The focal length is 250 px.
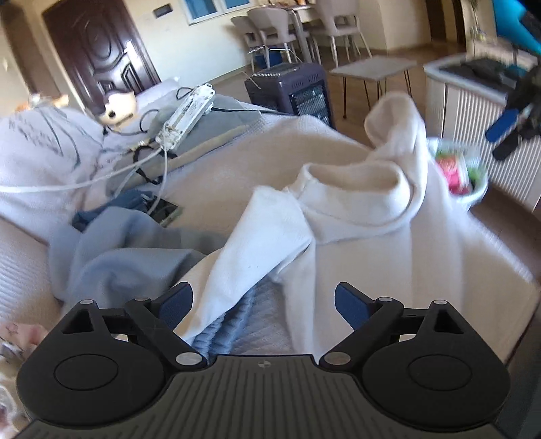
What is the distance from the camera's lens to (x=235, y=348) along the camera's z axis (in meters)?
0.246

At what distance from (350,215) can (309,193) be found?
0.175 ft

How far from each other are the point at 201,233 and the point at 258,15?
263.0 centimetres

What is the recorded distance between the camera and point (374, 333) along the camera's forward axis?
2.77 inches

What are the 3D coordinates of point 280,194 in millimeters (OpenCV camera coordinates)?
(18, -34, 273)

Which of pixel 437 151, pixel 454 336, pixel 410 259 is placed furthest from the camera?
pixel 437 151

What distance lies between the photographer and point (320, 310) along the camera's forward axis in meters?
0.234

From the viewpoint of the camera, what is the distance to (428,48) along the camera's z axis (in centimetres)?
227.1

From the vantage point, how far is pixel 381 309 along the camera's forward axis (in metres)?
0.085

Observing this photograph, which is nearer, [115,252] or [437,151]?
[115,252]

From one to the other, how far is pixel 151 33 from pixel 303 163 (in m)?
3.280

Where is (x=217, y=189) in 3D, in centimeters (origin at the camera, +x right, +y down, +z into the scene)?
(-7.8, -6.2, 43.0)

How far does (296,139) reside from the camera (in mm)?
455

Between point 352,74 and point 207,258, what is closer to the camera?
point 207,258

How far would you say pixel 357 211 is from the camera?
26.2 cm

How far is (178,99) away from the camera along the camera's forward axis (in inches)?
45.46

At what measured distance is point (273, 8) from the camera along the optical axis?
5.774 feet

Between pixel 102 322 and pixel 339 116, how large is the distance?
1.534m

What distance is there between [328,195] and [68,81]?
3.440 m

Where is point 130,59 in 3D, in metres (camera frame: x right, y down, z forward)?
(-1.700, -2.111, 2.383)

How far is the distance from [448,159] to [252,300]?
0.549 meters

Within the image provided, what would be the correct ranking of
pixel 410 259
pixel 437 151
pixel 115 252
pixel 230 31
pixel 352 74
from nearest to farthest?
pixel 410 259 → pixel 115 252 → pixel 437 151 → pixel 352 74 → pixel 230 31

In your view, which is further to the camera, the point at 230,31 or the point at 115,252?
the point at 230,31
